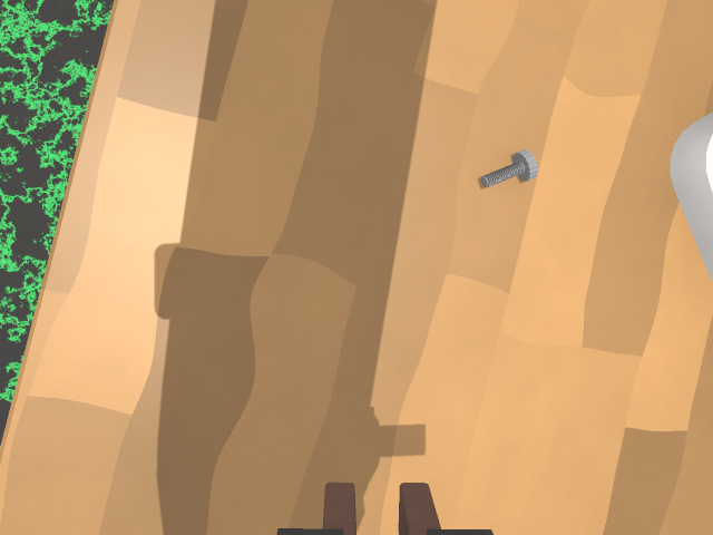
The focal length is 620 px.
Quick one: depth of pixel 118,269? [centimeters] Pixel 118,269 sits about 25.7 cm away.
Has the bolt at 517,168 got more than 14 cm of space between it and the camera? Yep
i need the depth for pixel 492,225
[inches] About 11.6 in.
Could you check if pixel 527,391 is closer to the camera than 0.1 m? Nope
